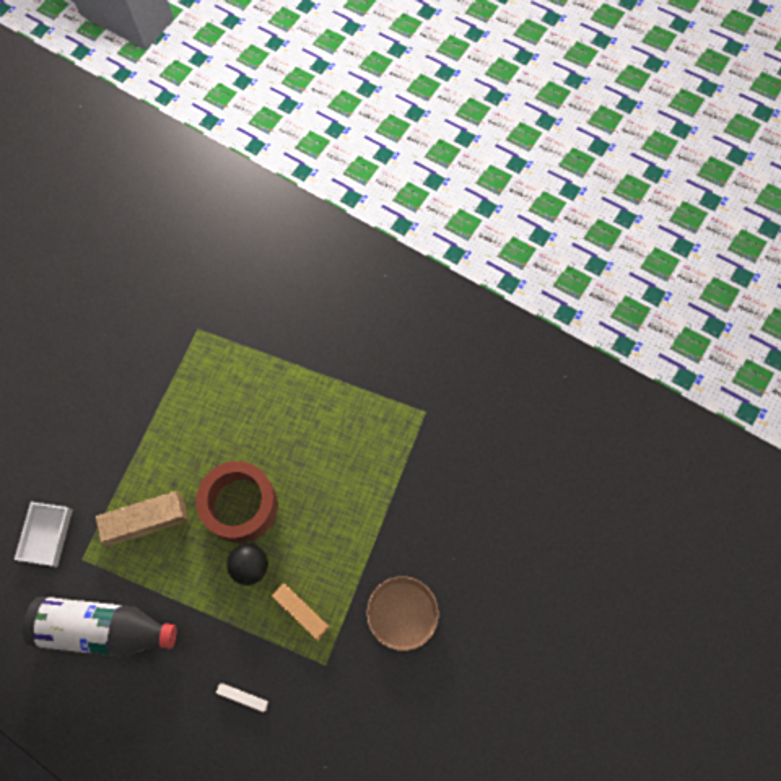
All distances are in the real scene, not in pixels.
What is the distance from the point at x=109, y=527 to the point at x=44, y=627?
15 cm
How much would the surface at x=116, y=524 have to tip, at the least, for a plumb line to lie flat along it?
90°
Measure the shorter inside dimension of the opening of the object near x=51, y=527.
5 cm
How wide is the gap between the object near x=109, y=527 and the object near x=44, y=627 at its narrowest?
8 cm
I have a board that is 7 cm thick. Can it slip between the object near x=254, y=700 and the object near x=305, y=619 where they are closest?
yes
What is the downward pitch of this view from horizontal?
70°
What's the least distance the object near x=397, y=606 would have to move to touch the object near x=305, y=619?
5 cm
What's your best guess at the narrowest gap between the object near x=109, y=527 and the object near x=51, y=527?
5 cm
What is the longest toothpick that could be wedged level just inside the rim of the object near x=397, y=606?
9 cm
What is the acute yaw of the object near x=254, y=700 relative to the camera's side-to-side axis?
19°
